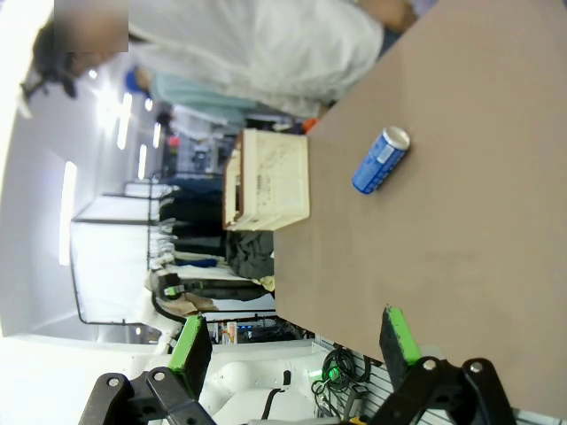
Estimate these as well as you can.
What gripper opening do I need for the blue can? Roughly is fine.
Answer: 5 centimetres
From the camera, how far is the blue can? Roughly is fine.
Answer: 49 centimetres
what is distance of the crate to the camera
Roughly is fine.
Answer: 89 centimetres
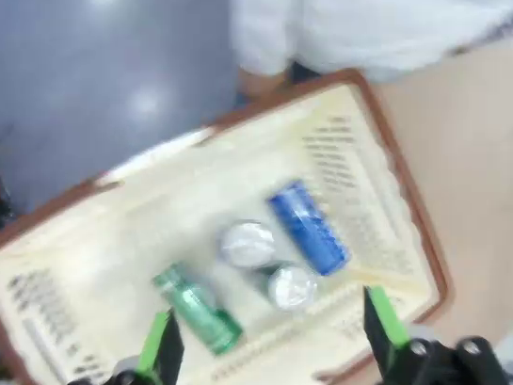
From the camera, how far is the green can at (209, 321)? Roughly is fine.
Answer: 38 centimetres
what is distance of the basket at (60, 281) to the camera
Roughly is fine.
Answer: 38 centimetres
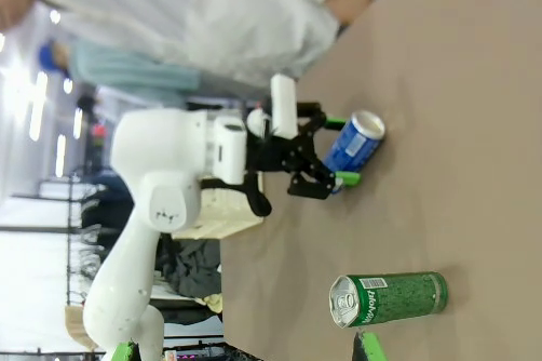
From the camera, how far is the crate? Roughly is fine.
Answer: 90 centimetres
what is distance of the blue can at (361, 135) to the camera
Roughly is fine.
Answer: 49 centimetres
